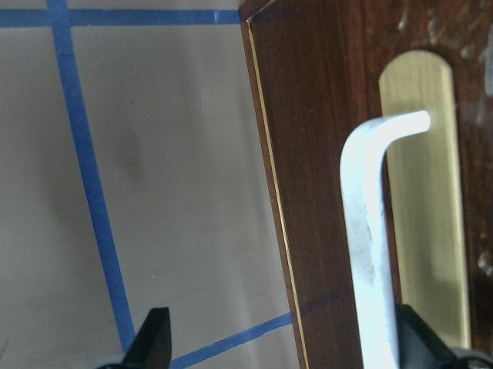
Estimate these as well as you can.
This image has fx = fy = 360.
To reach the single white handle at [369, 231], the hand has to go right.
